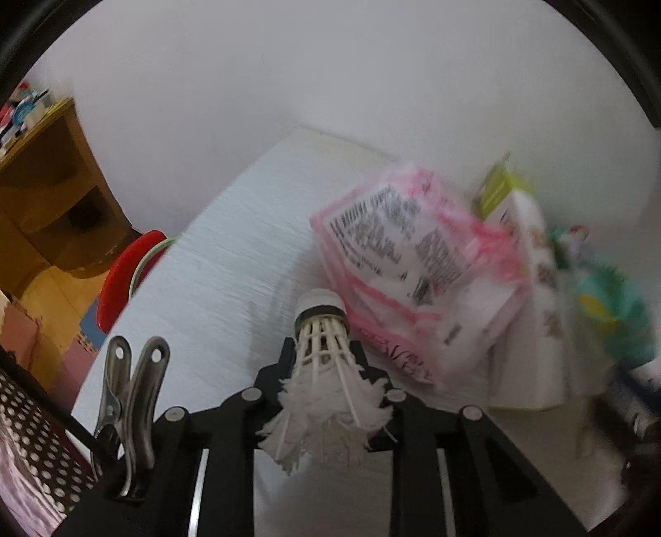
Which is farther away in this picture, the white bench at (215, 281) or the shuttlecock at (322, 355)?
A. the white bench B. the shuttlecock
A. the white bench
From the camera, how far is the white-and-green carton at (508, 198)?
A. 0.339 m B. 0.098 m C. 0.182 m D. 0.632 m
C. 0.182 m
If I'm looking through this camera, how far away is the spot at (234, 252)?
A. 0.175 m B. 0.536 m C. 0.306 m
A. 0.175 m
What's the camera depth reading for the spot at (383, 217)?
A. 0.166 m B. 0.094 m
A. 0.166 m
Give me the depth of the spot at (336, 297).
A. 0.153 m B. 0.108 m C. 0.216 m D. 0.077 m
A. 0.153 m
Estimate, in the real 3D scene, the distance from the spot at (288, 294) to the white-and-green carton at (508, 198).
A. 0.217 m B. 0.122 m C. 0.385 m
A. 0.217 m
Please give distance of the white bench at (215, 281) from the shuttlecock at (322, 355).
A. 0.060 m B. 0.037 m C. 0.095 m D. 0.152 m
C. 0.095 m
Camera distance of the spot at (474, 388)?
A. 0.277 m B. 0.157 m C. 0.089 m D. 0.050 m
B. 0.157 m
